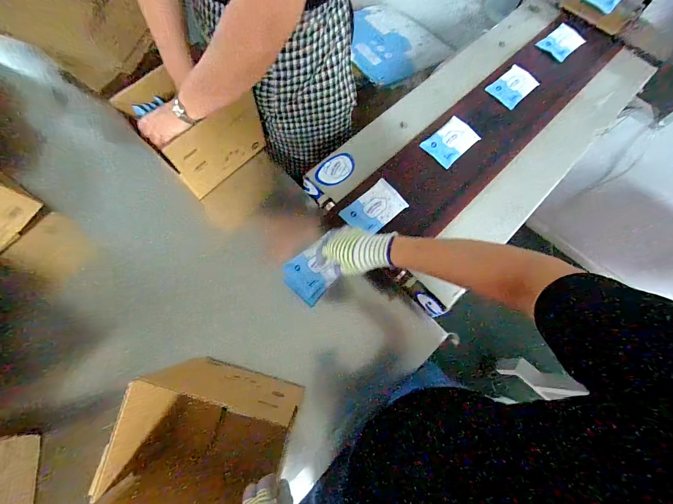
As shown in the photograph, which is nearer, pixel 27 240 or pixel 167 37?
pixel 167 37

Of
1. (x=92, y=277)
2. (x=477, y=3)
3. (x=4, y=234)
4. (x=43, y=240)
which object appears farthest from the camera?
(x=477, y=3)

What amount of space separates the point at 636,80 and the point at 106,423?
1.98m

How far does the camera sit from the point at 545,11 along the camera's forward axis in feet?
3.97

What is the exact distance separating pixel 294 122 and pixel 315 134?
68 millimetres

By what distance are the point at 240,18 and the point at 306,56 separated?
21.0 centimetres

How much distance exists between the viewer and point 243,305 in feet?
3.21

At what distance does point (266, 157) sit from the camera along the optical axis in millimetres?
825

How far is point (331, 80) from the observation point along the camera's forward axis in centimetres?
67.6

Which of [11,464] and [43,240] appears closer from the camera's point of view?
[11,464]

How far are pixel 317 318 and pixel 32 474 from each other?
671mm

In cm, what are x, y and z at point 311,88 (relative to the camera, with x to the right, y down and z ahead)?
(-5.4, -36.2, 67.5)

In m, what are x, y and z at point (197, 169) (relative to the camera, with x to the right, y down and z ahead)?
(-0.318, -0.188, 0.699)

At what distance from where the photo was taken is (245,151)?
2.540 feet

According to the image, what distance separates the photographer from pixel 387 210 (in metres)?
0.67

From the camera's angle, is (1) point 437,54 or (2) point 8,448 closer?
(2) point 8,448

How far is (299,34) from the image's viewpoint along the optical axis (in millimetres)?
584

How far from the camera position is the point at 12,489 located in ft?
1.73

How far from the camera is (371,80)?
4.128 feet

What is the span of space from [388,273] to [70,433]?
766mm

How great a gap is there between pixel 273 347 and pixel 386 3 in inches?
64.16

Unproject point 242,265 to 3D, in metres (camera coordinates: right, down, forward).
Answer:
(-0.295, 0.042, 0.958)

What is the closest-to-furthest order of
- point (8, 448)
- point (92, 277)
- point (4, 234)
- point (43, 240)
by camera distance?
point (8, 448) < point (4, 234) < point (43, 240) < point (92, 277)
